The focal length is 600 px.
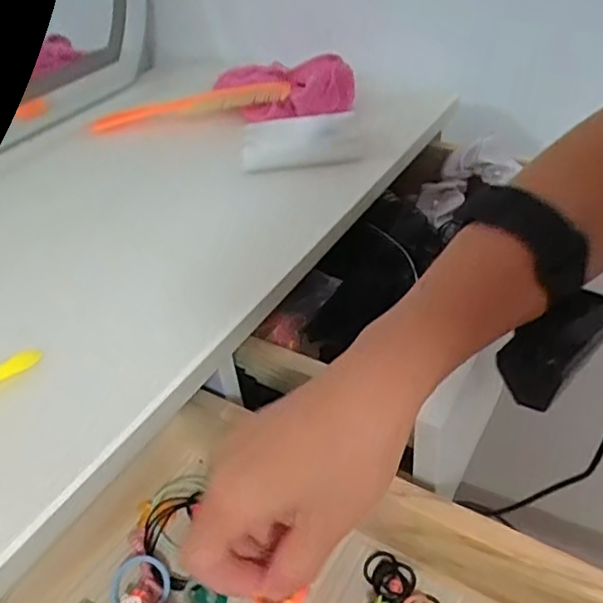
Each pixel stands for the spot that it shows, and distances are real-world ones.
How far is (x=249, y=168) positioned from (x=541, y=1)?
10.07 inches

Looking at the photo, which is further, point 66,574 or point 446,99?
point 446,99

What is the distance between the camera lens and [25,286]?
65.0 cm

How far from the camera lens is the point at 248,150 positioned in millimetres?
519

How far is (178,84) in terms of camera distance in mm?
879

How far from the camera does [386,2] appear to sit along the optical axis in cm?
52.5

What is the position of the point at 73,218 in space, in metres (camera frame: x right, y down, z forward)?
(-0.248, -0.091, 0.648)

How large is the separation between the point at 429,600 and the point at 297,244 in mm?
363

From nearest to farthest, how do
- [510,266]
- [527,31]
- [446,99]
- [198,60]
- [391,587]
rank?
[510,266] < [391,587] < [527,31] < [446,99] < [198,60]

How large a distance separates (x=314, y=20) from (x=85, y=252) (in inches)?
13.96

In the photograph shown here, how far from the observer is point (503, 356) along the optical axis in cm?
29.5

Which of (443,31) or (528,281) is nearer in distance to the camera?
(528,281)

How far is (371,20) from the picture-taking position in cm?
57.2

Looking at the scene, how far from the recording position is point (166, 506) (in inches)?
15.17

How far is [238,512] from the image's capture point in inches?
9.67

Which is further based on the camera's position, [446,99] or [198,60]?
[198,60]

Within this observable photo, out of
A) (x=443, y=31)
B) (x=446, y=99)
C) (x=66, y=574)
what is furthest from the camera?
(x=446, y=99)

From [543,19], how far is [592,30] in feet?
0.152

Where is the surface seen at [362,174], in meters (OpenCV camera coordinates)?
(0.053, -0.111, 0.518)

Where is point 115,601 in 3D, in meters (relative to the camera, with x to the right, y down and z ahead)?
(-0.109, 0.176, 0.348)

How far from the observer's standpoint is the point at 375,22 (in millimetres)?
572

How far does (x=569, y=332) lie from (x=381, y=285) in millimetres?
191

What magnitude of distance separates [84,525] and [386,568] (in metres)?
0.199
